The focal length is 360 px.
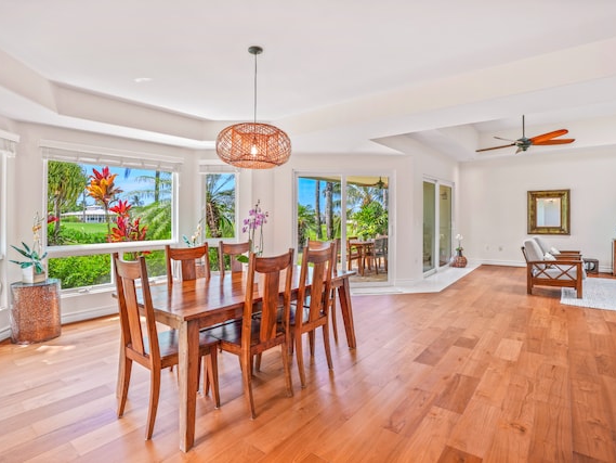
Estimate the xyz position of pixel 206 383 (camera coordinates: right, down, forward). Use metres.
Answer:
(-0.72, 1.07, 2.51)

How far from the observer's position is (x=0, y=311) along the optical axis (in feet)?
11.8

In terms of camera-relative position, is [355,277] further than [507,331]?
Yes

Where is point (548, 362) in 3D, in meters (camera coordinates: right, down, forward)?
(2.03, 1.11, 3.06)

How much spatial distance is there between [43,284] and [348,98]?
12.2 feet

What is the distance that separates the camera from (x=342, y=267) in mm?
5778

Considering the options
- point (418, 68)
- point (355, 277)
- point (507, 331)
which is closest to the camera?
point (418, 68)

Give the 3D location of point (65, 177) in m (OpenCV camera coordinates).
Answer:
(-2.91, -0.65, 4.23)

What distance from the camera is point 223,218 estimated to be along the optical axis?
5517mm

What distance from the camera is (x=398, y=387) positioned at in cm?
261

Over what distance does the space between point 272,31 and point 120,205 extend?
3.30 m

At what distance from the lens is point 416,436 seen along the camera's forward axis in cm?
204

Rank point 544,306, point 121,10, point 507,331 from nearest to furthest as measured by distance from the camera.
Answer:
point 121,10
point 507,331
point 544,306

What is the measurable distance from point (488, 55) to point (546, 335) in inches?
110

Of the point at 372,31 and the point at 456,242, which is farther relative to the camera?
the point at 456,242

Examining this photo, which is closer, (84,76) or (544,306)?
(84,76)

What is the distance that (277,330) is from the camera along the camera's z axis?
2543mm

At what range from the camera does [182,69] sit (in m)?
3.14

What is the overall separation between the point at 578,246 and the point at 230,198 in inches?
290

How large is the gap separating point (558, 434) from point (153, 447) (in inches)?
89.5

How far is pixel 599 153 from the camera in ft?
24.7

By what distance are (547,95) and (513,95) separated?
0.96 ft

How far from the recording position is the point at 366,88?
11.9 feet
